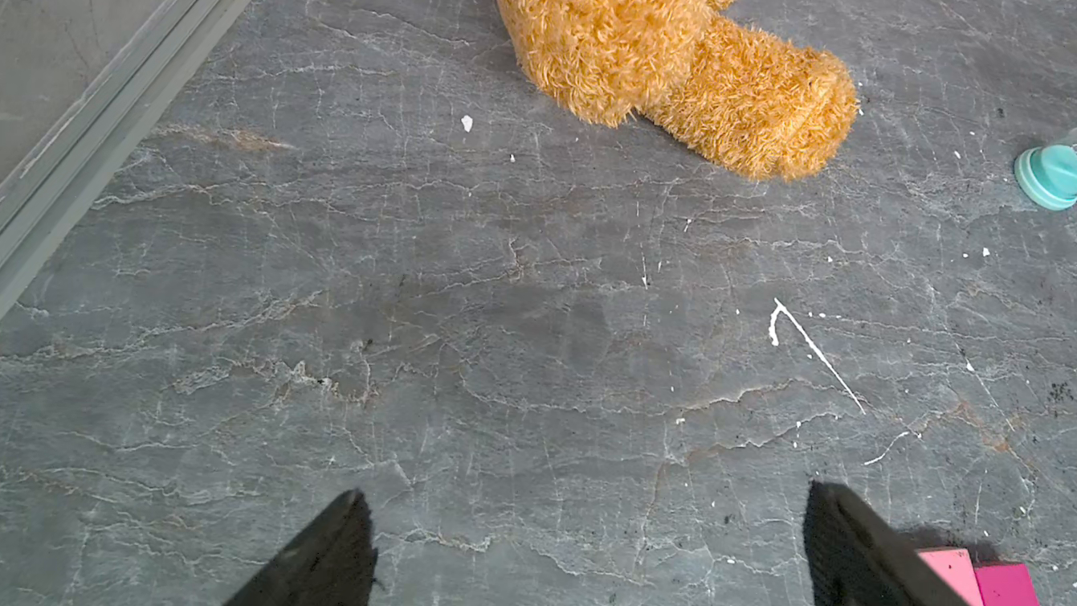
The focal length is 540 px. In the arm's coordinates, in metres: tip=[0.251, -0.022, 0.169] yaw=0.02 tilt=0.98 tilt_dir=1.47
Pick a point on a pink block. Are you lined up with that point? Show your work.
Pink block: pixel (1006, 586)
Where the gripper would land if lowered vertically: (531, 536)
Gap right in the picture ≈ 0.215 m
Gap up in the picture ≈ -0.020 m
Picture right, in the arm's axes = (cos(yaw), sin(yaw)) = (cos(0.02), sin(0.02)) = (1.000, 0.020)
Picture up, in the arm's axes = (-sin(yaw), cos(yaw)) = (-0.020, 1.000)
Move = gap right * picture right + gap up * picture up = 0.215 * (1.000, 0.020) + (-0.020) * (-0.020, 1.000) = (0.215, -0.016) m
Target = tip + move = (0.251, -0.022) + (0.215, -0.016) = (0.466, -0.038) m
Distance to move = sqrt(0.215^2 + (-0.016)^2) = 0.216 m
Lined up (within 0.02 m)? 0.216 >= 0.02, so no
